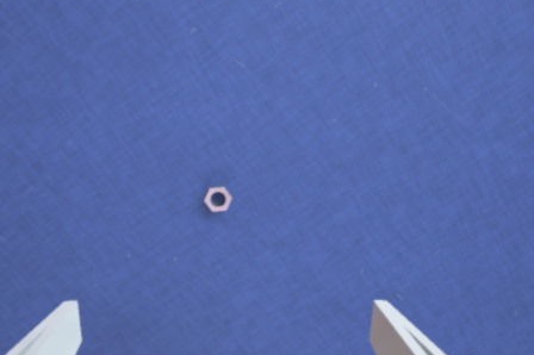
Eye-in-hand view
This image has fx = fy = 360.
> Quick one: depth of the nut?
7.5 inches.
